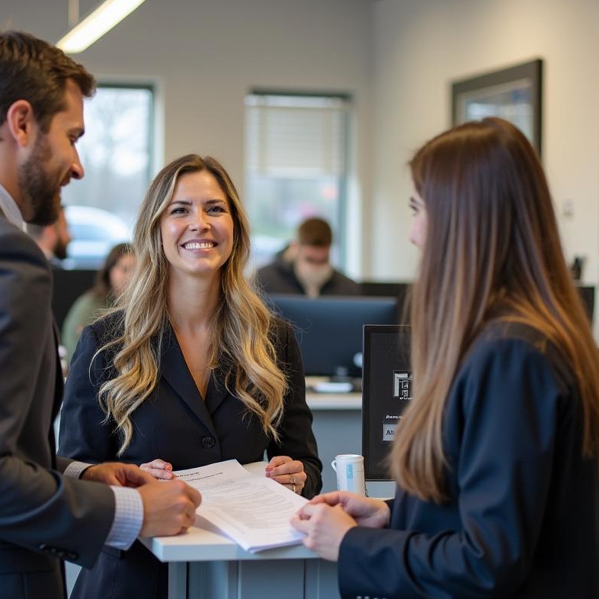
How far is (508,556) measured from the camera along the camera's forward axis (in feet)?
4.58

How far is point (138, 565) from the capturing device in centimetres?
205

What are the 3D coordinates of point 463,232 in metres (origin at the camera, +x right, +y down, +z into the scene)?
(0.22, -0.09, 1.46)

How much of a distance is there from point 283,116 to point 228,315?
6.47 meters

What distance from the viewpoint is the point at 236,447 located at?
2253 mm

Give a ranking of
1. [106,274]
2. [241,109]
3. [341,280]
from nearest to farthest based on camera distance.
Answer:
[106,274] → [341,280] → [241,109]

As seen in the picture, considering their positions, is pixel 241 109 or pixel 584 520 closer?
pixel 584 520

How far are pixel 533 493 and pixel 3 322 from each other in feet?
2.34

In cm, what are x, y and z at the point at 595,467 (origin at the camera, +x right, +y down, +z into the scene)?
(40, 23, 149)

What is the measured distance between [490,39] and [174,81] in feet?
8.26

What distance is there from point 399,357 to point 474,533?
106 centimetres

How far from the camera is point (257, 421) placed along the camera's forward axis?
2.29 m

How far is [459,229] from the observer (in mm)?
1459

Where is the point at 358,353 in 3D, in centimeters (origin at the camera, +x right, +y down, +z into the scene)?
(26, 23, 473)

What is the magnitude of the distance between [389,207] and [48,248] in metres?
3.05

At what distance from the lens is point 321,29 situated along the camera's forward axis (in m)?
8.59

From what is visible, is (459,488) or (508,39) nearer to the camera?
(459,488)

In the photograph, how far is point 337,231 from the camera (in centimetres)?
903

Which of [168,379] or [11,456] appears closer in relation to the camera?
[11,456]

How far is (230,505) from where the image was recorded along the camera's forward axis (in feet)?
6.26

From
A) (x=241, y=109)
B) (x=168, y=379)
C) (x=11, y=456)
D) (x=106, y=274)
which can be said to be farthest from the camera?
(x=241, y=109)

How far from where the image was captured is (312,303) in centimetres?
458

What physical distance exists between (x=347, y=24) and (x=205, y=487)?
7.12 m
